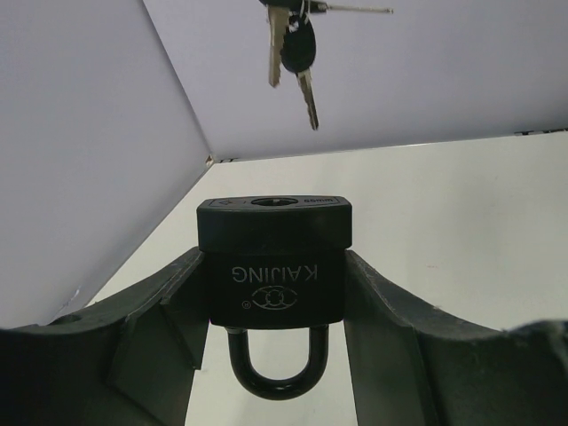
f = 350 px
Reading the image line by line, starting at the top like a page of text, which of the padlock or the key located at (298,51) comes later?
a) the key
b) the padlock
Answer: b
A scan reads the image's pixels row by row starting from the bottom. Which does it reach first, the padlock or the key located at (298,51)?
a) the padlock
b) the key
Answer: a
Lowering the maximum range of a depth filter until one of the padlock or the key located at (298,51) is dropped, which goes first?
a) the key
b) the padlock
Answer: a
